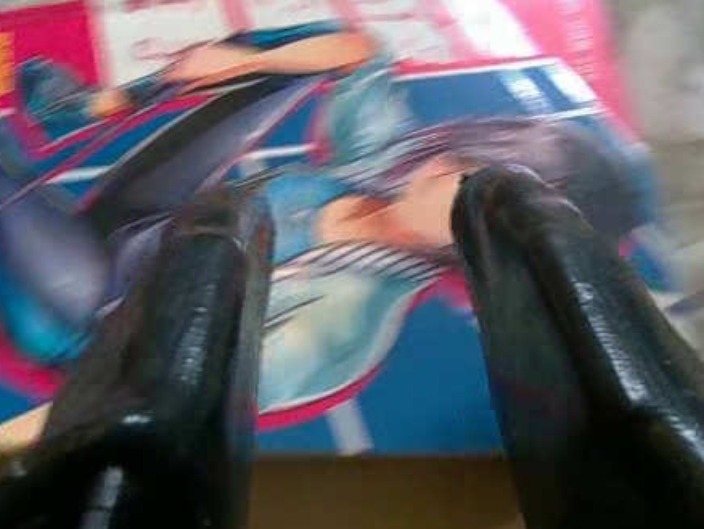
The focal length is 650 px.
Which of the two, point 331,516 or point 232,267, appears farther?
point 331,516

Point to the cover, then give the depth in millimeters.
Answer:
[330, 103], 168 millimeters

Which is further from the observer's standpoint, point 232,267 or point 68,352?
point 68,352

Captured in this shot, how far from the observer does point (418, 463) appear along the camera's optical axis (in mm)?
126

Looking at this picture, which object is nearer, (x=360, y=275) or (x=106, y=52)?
(x=360, y=275)

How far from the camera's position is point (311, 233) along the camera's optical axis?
148 mm

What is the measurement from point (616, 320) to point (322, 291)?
0.278 feet

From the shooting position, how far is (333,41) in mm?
179

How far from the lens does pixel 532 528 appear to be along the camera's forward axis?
3.31 inches

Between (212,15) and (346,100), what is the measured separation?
61mm

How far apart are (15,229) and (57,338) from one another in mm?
38

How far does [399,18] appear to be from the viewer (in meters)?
0.18

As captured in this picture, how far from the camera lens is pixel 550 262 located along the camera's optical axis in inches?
2.68

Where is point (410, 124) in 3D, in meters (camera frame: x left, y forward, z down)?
(-0.014, 0.158, -0.035)

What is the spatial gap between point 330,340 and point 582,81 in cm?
8.8

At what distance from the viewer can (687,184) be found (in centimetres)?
14.0

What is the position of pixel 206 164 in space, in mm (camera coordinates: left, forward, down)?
(38, 166, -26)

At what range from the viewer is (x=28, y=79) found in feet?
0.65
